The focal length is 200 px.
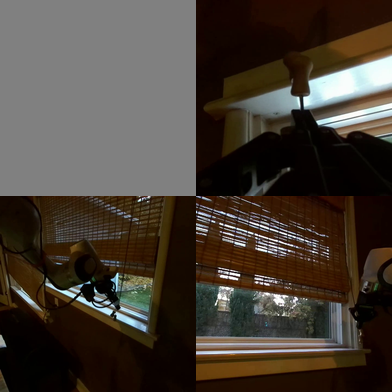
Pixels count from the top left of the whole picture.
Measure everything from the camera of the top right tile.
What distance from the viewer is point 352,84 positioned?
34.0 cm

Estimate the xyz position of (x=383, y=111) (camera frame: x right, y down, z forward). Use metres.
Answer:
(0.157, 0.025, 0.382)

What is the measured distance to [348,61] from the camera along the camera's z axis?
307 mm

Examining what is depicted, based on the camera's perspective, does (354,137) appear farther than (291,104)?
No

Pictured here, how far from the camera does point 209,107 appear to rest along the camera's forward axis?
0.341m

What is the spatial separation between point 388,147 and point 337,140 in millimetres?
26

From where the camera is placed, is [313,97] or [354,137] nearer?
[354,137]

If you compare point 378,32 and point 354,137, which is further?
point 378,32

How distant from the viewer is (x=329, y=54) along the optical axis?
1.114ft

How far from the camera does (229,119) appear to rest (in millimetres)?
343

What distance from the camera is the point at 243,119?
34.2 cm

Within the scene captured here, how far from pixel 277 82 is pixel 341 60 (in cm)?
10.3

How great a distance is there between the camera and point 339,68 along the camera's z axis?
0.307 meters

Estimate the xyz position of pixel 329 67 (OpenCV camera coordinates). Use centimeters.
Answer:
(5.3, -4.5, 31.1)

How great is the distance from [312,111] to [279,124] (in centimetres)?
7.0

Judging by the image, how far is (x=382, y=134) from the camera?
40.0cm

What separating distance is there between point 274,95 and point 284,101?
2.9cm

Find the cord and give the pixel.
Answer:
(301,102)
